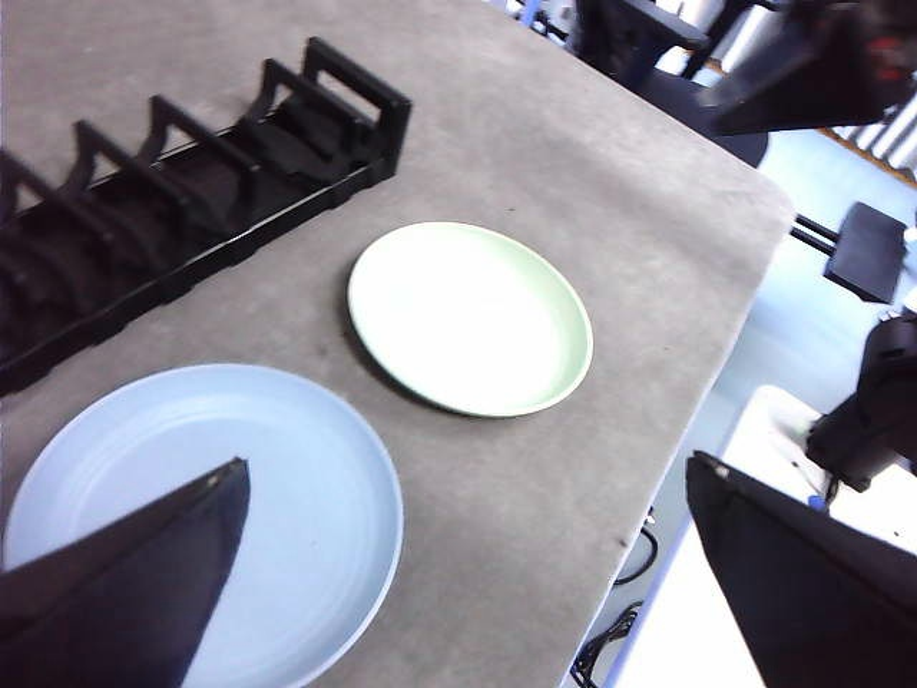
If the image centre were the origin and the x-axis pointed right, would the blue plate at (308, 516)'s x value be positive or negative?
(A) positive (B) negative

B

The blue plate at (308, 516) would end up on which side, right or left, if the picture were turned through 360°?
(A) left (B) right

A

